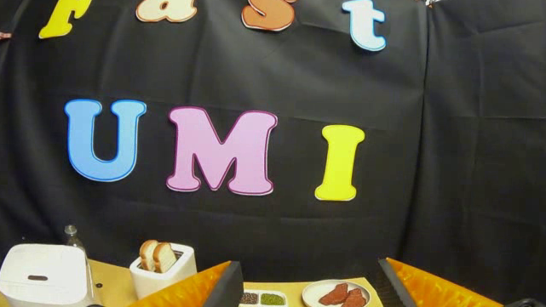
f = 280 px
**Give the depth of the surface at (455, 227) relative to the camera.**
roughly 76.7 cm

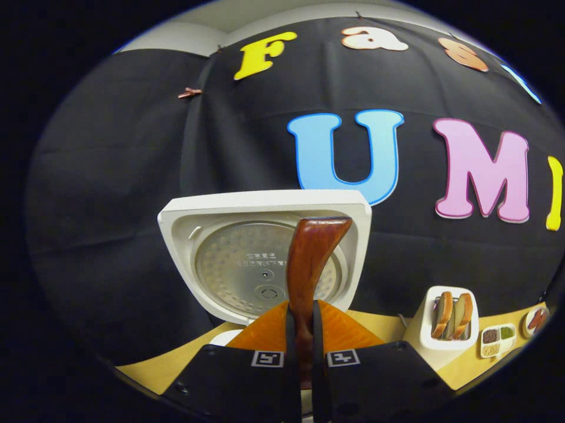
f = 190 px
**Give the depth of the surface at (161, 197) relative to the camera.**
roughly 77.5 cm

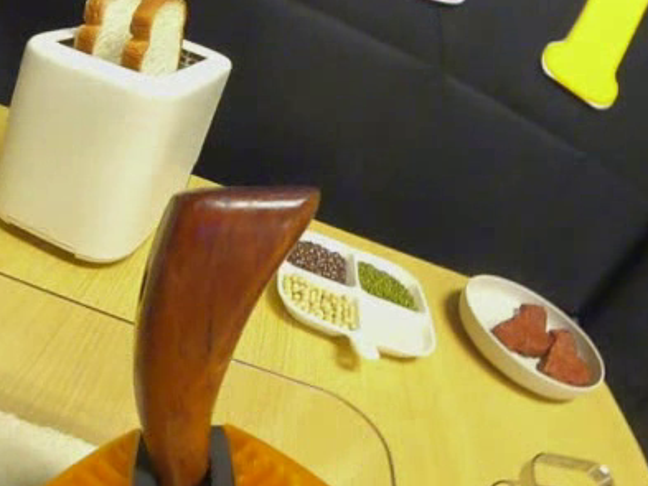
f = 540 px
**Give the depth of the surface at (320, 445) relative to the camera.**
roughly 30.3 cm

